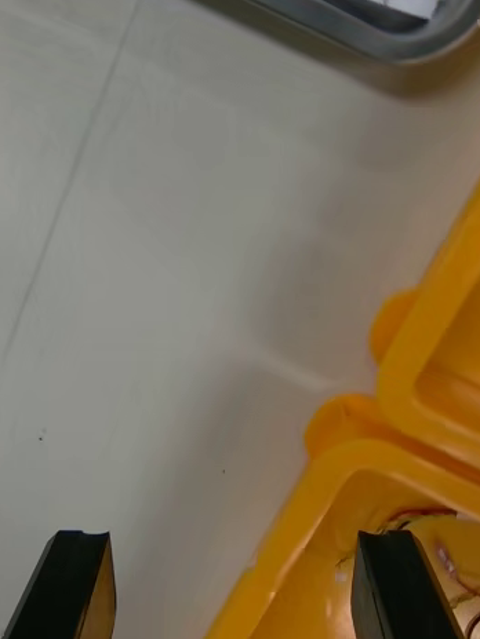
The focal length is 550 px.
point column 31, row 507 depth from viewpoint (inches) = 13.2
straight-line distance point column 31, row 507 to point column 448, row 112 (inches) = 12.7
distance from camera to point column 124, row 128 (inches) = 10.7
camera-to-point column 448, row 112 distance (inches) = 10.1
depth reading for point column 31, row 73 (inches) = 10.5
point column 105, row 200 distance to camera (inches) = 11.1
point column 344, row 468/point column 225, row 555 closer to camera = point column 344, row 468
